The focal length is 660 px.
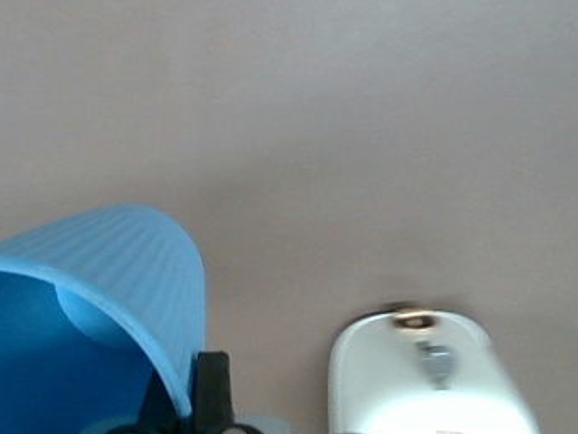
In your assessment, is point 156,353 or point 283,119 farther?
point 283,119

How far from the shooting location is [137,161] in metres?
0.591

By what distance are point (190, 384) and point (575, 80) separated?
1.695 ft

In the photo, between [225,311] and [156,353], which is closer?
[156,353]

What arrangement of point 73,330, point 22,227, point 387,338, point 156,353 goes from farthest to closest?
point 22,227
point 387,338
point 73,330
point 156,353

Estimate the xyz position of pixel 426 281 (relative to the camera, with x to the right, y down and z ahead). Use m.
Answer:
(0.123, 0.056, 0.609)

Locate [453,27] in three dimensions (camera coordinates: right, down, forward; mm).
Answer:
(140, -161, 554)

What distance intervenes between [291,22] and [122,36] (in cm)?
15.2

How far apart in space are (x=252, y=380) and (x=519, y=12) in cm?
40.9

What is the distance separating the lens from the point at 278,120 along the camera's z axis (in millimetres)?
578

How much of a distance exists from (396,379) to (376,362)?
0.120ft

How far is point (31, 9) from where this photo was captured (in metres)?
0.560

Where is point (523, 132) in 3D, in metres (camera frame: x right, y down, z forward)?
(0.200, -0.074, 0.573)

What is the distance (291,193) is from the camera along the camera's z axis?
1.947 feet

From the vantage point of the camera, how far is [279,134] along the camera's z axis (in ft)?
1.905

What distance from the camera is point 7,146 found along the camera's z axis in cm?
59.1

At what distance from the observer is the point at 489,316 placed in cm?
61.5

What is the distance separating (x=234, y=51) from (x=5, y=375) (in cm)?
41.6

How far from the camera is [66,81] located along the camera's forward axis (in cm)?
57.5

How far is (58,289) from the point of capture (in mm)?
237

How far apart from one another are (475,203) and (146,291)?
48.6 cm

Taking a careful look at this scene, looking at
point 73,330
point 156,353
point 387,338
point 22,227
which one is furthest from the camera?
point 22,227

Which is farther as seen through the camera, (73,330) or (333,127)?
(333,127)
